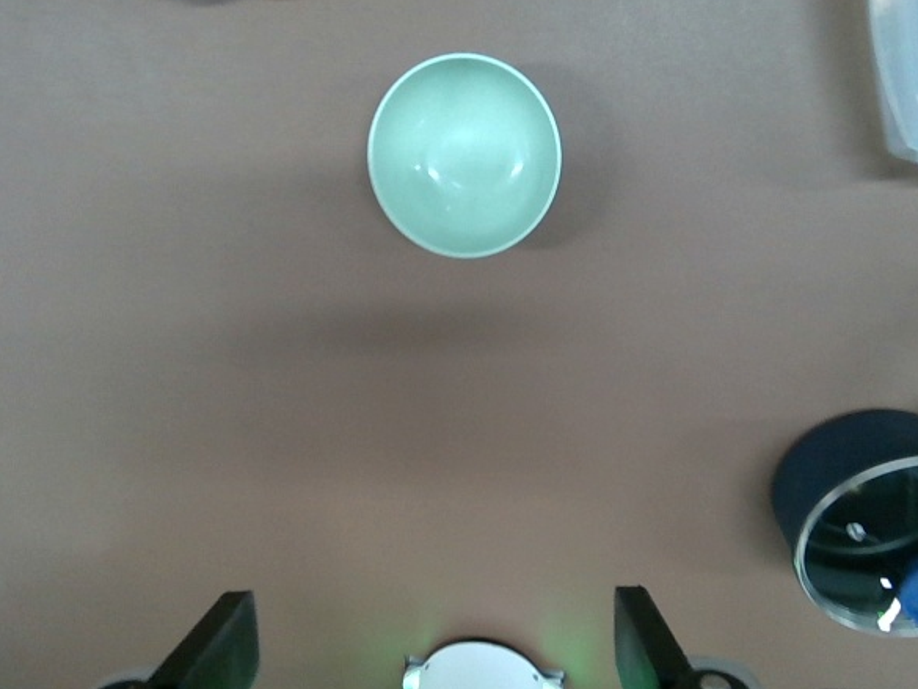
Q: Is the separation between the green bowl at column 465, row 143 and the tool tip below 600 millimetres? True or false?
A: True.
